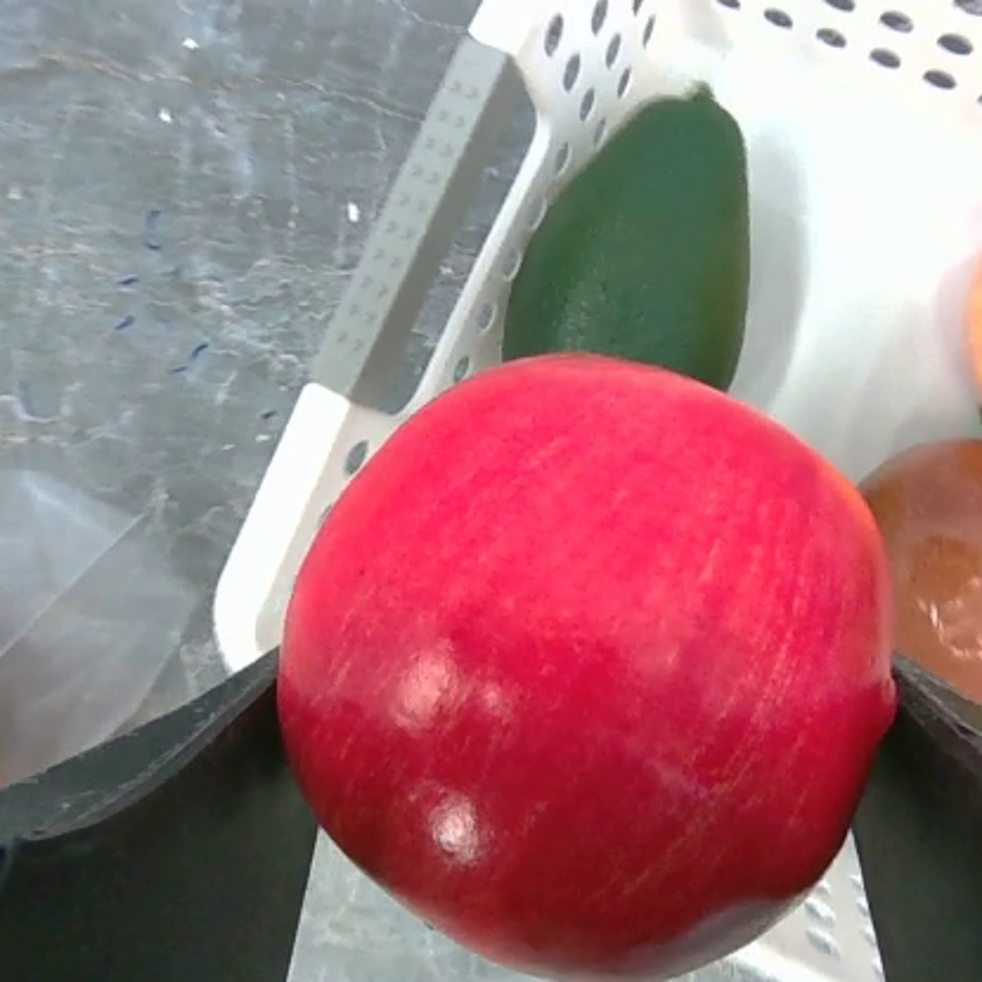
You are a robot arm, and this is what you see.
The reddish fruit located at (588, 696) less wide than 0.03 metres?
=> nope
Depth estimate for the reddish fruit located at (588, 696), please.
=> 0.094 metres
